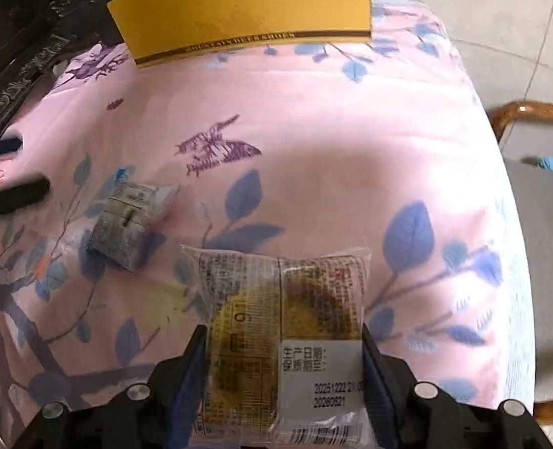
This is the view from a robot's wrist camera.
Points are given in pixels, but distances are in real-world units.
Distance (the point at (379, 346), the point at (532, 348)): 9.8 cm
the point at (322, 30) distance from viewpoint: 31.6 cm
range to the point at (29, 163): 32.9 cm
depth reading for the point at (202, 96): 30.3 cm
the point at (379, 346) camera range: 14.9 cm
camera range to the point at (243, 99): 28.5 cm
